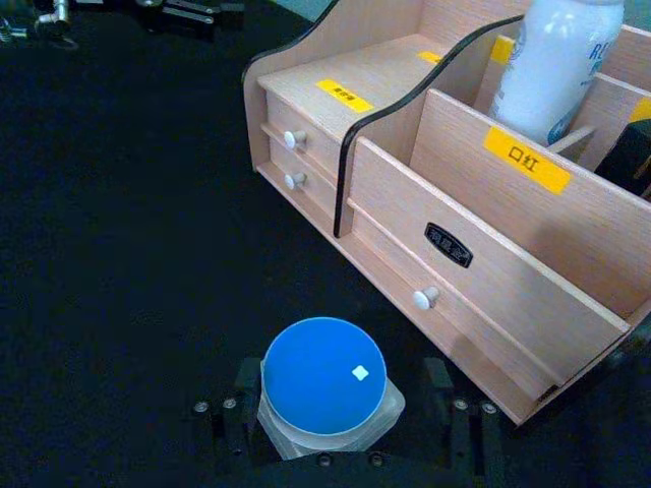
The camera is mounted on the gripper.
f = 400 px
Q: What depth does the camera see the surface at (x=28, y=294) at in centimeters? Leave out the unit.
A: 25.5
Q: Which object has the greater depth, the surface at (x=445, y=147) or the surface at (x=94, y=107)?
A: surface at (x=94, y=107)
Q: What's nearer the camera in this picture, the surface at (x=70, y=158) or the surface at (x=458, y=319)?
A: surface at (x=458, y=319)
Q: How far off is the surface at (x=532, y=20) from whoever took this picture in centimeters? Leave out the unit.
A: 19.9
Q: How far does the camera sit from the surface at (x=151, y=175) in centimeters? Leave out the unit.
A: 34.0
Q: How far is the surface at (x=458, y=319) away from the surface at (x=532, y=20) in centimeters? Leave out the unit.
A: 16.3
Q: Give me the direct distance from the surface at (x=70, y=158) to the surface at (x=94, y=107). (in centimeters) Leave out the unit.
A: 8.7
